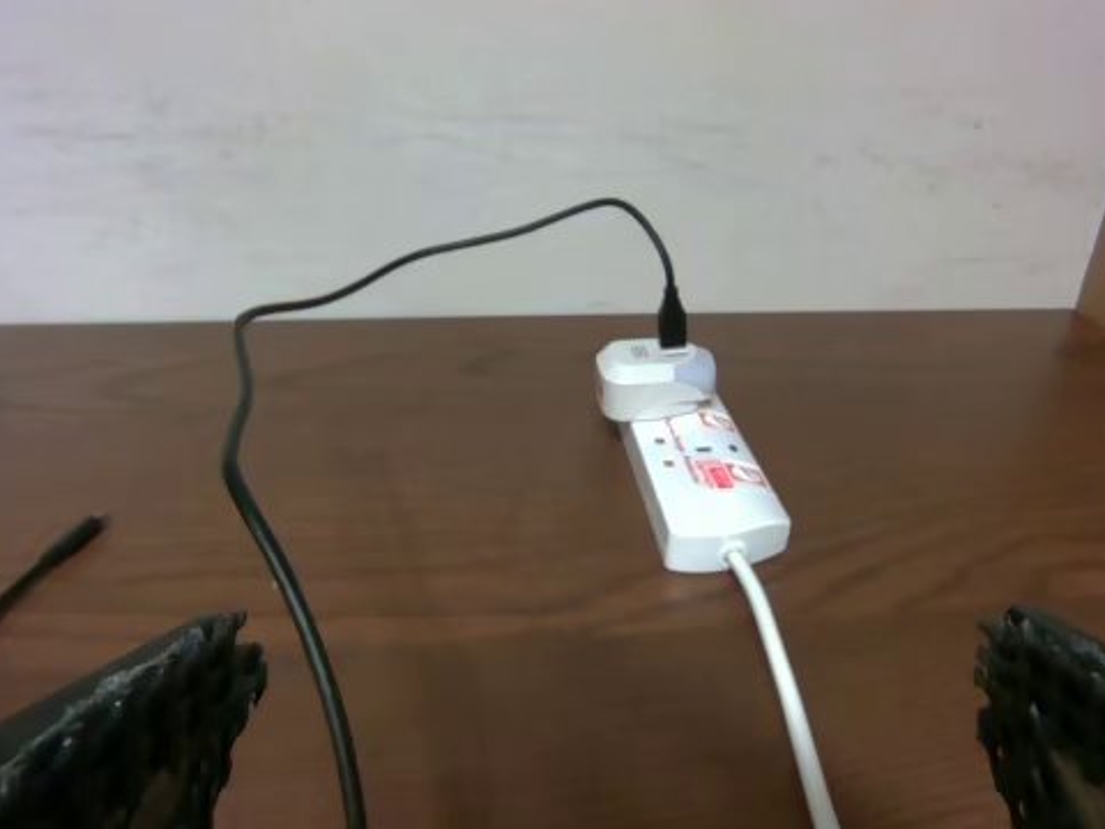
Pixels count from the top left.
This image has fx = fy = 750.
width of the white adapter located at x=714, y=507?
a) 0.13 metres b) 0.09 metres c) 0.06 metres

c

Range to the white adapter located at x=714, y=507?
a) 0.35 metres b) 0.60 metres

a

